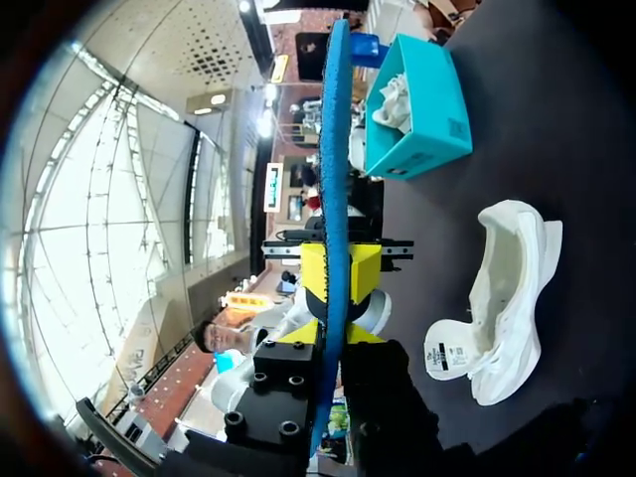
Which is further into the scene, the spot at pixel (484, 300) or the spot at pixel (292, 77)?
spot at pixel (292, 77)

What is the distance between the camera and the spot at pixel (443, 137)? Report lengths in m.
0.30

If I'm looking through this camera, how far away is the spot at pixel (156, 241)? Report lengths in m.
4.09

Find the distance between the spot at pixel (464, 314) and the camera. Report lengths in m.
0.34

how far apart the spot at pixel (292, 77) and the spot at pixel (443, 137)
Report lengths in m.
6.97

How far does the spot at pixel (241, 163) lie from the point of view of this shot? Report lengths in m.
6.58

